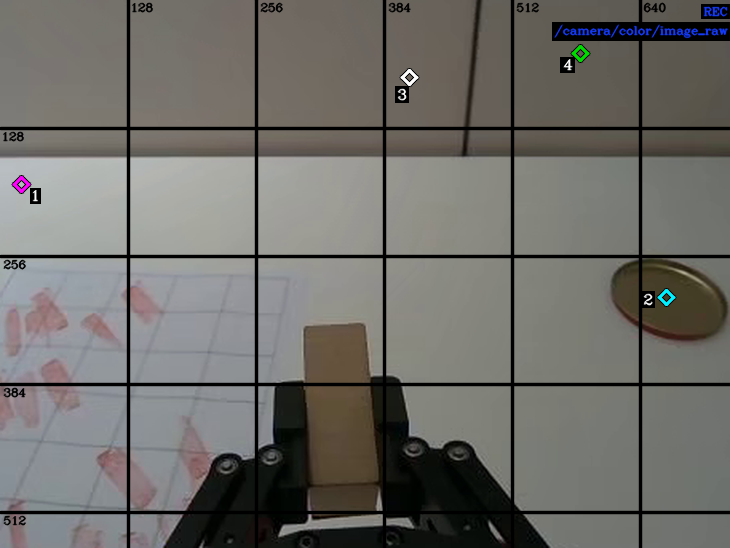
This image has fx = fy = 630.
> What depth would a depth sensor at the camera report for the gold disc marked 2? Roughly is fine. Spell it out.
Sixteen inches.
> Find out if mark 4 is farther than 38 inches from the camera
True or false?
False.
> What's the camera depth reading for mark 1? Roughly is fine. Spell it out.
Twenty inches.
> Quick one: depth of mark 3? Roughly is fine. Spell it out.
Nineteen inches.
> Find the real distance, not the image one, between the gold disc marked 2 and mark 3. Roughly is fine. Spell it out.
Ten inches.
